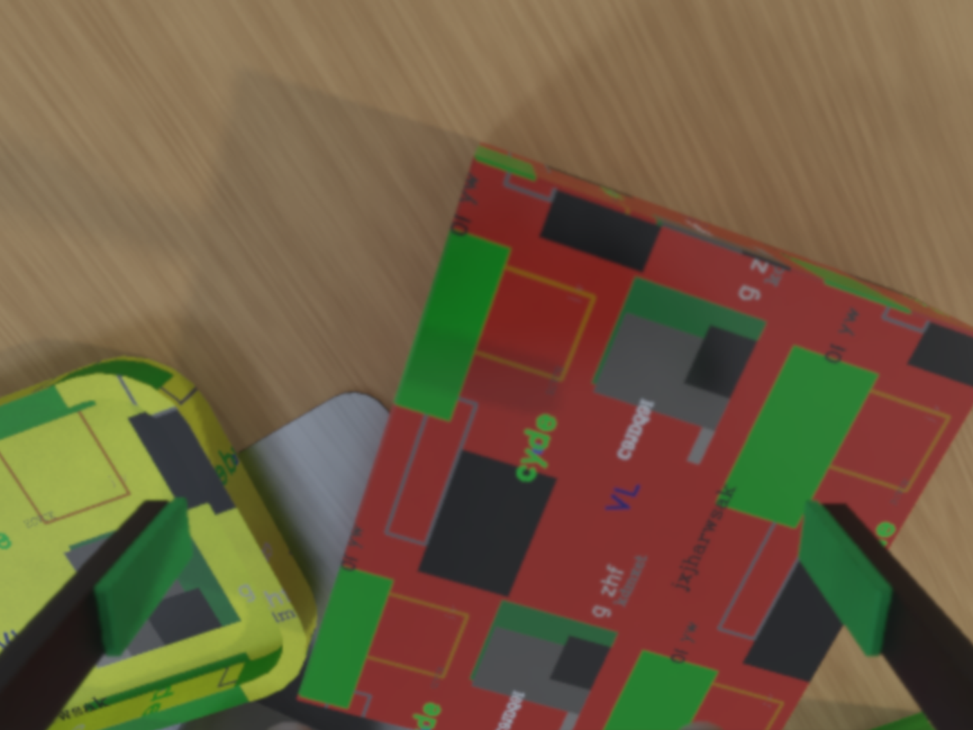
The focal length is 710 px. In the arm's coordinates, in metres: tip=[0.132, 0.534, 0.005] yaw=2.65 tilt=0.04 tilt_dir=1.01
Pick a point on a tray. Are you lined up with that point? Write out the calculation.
Tray: pixel (13, 536)
Going straight down, the gripper lands at: (499, 437)
Gap right in the picture ≈ -0.139 m
Gap up in the picture ≈ -0.050 m
Picture right, in the arm's axes = (cos(yaw), sin(yaw)) = (cos(2.65), sin(2.65)) = (-0.882, 0.472)
Picture up, in the arm's axes = (-sin(yaw), cos(yaw)) = (-0.472, -0.882)
Move = gap right · picture right + gap up · picture up = -0.139 · (-0.882, 0.472) + (-0.050) · (-0.472, -0.882) = (0.146, -0.022) m
New position = tip + move = (0.132, 0.534) + (0.146, -0.022) = (0.278, 0.512) m
Length of the move = √(0.146² + (-0.022)²) = 0.148 m
Lined up (within 0.02 m)? 0.148 ≥ 0.02, so no
